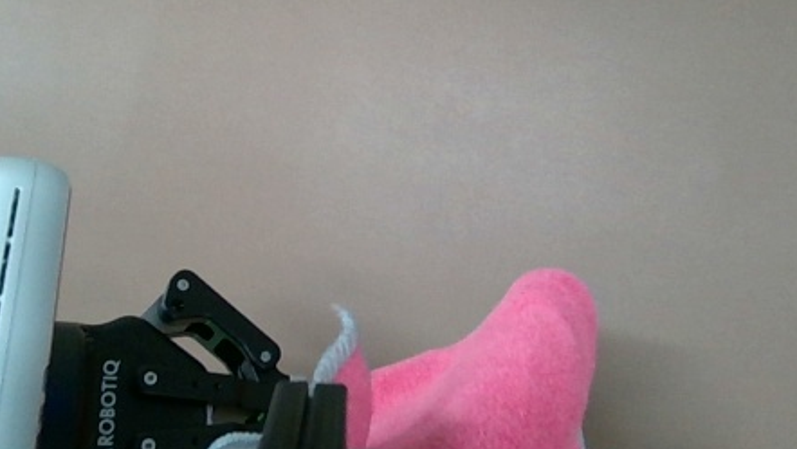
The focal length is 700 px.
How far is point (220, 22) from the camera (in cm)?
57.5
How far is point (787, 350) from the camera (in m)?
0.425
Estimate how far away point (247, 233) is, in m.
0.542
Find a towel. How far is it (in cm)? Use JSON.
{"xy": [502, 395], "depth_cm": 24.9}
